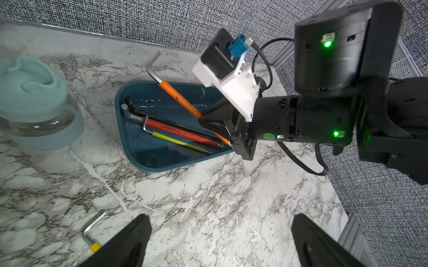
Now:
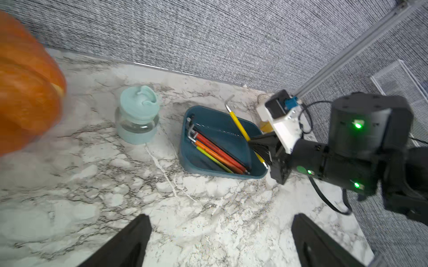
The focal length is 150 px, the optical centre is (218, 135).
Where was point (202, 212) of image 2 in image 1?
[165, 222]
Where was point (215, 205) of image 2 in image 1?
[183, 209]
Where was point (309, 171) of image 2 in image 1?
moved
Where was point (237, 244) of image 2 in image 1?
[214, 248]
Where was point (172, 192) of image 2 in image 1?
[119, 207]
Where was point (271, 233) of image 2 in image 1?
[252, 224]
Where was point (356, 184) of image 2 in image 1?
moved
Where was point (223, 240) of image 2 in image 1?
[195, 249]
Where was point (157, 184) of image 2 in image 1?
[94, 201]
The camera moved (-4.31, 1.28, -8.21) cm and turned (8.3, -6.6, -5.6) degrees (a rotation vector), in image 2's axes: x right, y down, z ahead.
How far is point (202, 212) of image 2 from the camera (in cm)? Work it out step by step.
Same point in image 1: (165, 222)
Lens distortion: small, but non-square pixels can throw off triangulation
Estimated depth ≈ 33.7 cm
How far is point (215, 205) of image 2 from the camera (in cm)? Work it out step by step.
Same point in image 1: (183, 209)
Lens distortion: small, but non-square pixels can throw off triangulation
Estimated depth ≈ 35.8 cm
